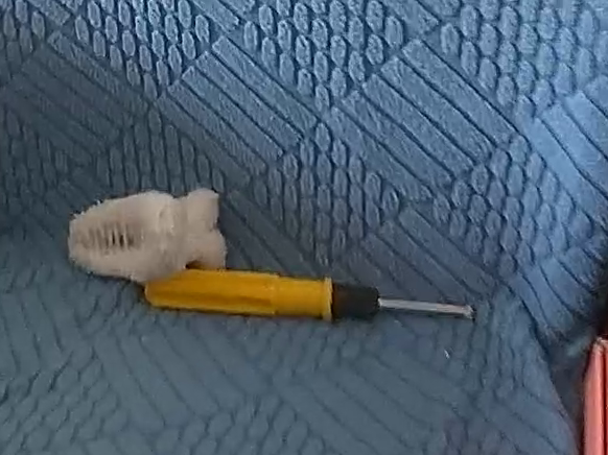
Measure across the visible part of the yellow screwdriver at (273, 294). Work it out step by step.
True size: about 15.0 cm
Endpoints: (144, 285), (472, 309)
Size in pixels = sqrt((472 - 144)^2 + (309 - 285)^2) = 329 px
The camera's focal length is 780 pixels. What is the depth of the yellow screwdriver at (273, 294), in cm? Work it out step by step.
Depth = focal length * true size / size in pixels = 780 * 15.0 / 329 = 35.6 cm
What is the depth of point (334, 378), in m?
0.32
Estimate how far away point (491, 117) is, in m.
0.29
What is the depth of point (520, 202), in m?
0.31
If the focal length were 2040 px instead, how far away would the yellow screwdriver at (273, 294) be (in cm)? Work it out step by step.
Depth = focal length * true size / size in pixels = 2040 * 15.0 / 329 = 93.0 cm
